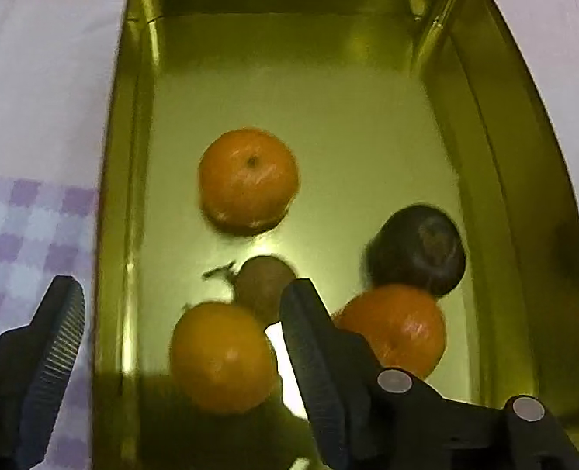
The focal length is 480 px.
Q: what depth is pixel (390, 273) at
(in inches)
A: 7.1
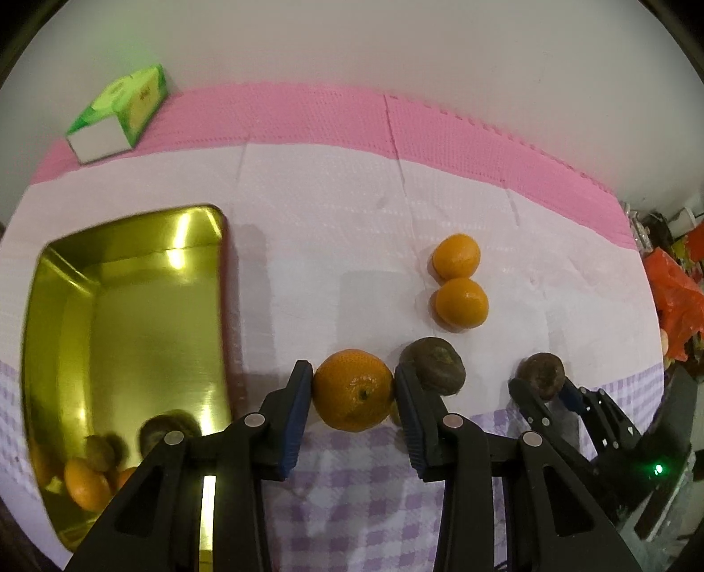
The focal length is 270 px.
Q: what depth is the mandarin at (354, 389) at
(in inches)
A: 4.4
